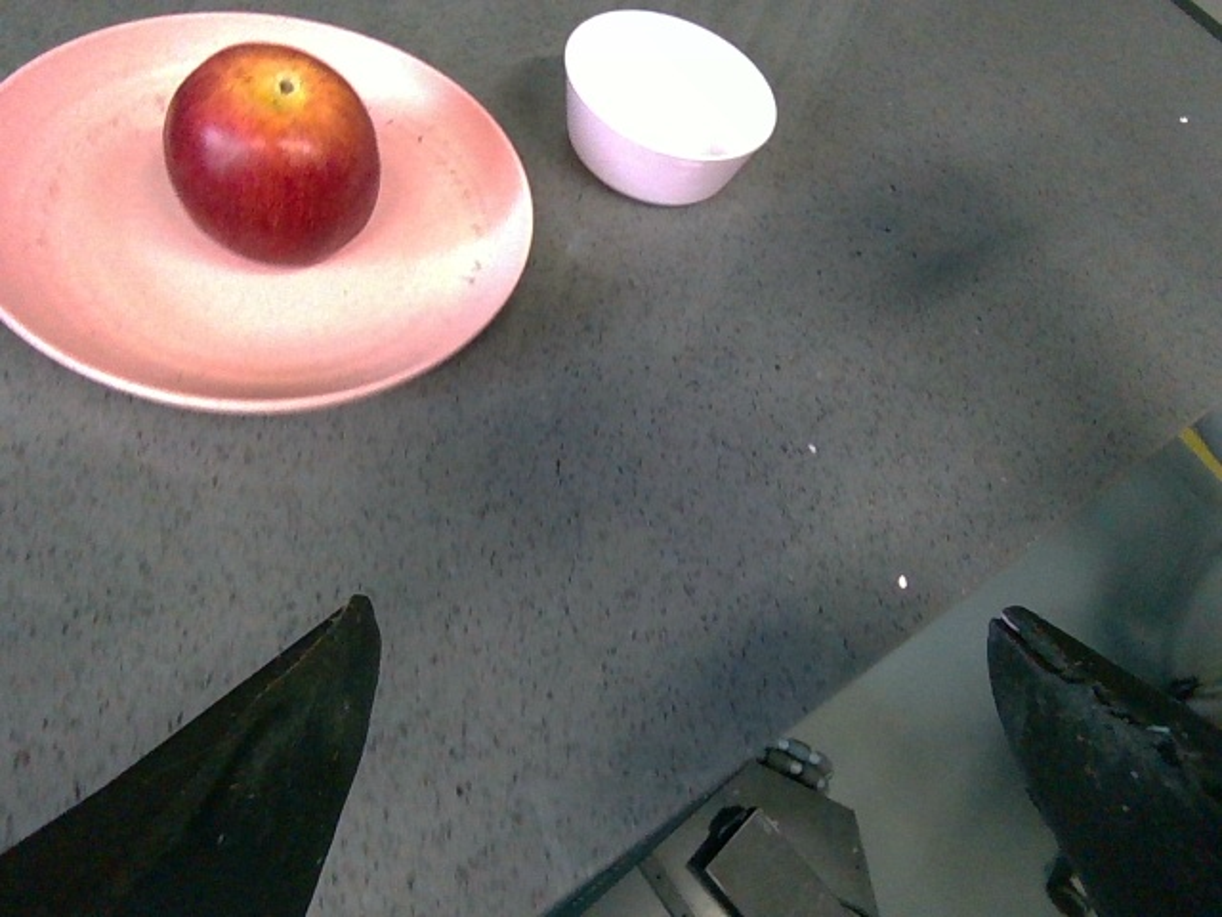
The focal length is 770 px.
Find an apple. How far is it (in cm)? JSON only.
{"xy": [270, 151], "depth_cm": 27.2}
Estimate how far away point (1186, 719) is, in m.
0.076
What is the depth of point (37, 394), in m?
0.273
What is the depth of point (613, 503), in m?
0.314
